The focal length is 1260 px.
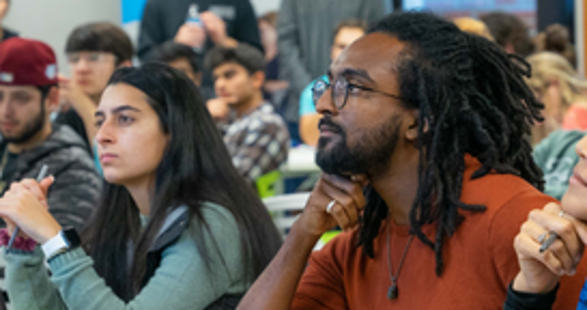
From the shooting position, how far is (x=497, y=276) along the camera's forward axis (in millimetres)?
1959

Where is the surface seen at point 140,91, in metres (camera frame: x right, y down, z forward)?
(-0.32, -0.13, 2.69)

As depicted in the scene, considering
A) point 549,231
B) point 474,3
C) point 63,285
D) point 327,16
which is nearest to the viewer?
point 549,231

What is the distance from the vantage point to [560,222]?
158cm

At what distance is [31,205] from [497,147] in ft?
2.99

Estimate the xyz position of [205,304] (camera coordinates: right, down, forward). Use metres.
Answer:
(-0.17, 0.29, 2.48)

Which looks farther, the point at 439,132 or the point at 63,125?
the point at 63,125

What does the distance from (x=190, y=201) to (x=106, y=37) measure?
276cm

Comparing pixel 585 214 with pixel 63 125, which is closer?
pixel 585 214

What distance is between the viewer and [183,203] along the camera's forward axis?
2578mm

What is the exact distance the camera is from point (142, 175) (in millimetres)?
2679

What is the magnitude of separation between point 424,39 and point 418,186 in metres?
0.25

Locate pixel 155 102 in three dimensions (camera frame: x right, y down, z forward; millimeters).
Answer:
(-290, -111, 2685)

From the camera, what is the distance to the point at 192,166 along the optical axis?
8.63ft

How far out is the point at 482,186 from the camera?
2049 millimetres

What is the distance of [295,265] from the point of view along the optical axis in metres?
2.18

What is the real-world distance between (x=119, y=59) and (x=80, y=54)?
0.53 ft

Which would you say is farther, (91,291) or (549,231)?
(91,291)

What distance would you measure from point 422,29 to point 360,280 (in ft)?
1.45

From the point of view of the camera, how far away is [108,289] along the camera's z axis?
244 centimetres

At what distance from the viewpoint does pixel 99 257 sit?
277 cm

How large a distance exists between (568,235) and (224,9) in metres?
5.74

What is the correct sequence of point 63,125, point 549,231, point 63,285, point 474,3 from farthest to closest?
point 474,3
point 63,125
point 63,285
point 549,231
